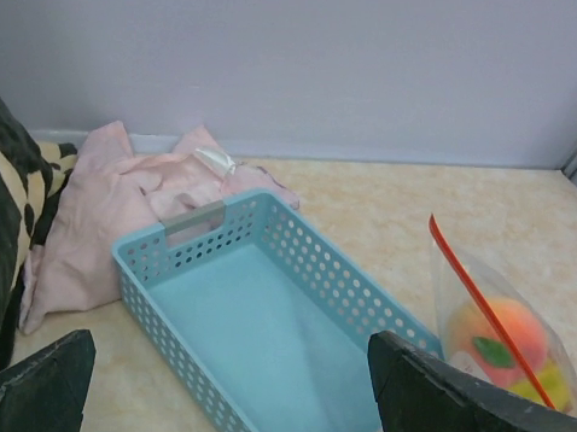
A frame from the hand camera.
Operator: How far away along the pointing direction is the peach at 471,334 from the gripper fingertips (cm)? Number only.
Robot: 12.6
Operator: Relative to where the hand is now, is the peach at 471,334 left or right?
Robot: right
